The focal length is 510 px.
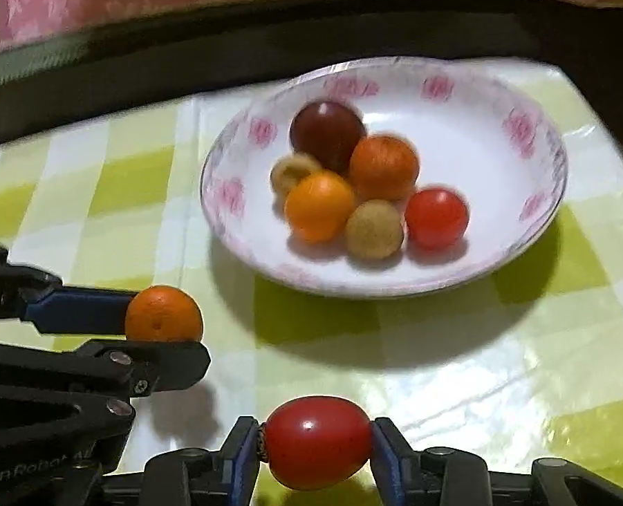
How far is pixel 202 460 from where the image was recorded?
9.9 cm

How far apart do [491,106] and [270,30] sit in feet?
0.552

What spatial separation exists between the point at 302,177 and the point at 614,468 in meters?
0.196

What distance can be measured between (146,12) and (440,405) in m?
0.334

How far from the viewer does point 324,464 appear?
12.8cm

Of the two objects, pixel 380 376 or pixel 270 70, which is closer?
pixel 380 376

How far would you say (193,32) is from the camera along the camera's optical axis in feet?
1.179

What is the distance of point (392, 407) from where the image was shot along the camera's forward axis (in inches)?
7.75

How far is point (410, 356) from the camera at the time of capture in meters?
0.211

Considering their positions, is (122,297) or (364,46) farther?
(364,46)

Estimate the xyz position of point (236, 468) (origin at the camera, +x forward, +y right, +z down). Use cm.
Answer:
(10.2, -1.6, 4.6)

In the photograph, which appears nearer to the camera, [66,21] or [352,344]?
[352,344]

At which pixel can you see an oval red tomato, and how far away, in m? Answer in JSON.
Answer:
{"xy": [317, 441], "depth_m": 0.129}

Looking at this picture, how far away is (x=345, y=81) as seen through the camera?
0.316 m

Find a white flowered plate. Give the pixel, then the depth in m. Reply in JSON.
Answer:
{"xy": [545, 144], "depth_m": 0.241}

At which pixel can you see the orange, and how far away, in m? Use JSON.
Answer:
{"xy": [164, 313], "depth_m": 0.181}

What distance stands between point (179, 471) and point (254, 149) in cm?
23.1

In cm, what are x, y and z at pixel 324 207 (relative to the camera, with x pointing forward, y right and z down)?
(23.8, 0.6, -2.1)

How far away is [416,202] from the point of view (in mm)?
229

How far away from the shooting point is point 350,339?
22.3 cm
